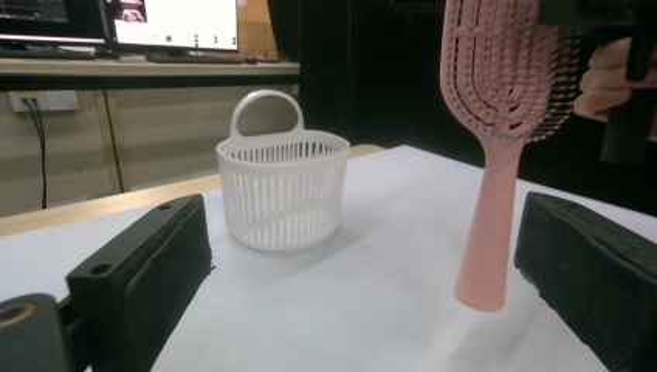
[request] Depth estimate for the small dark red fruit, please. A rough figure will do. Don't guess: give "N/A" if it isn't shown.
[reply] N/A
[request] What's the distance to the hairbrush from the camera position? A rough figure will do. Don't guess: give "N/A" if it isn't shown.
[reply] 20 centimetres
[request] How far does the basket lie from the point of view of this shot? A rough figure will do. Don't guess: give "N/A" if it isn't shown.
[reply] 29 centimetres
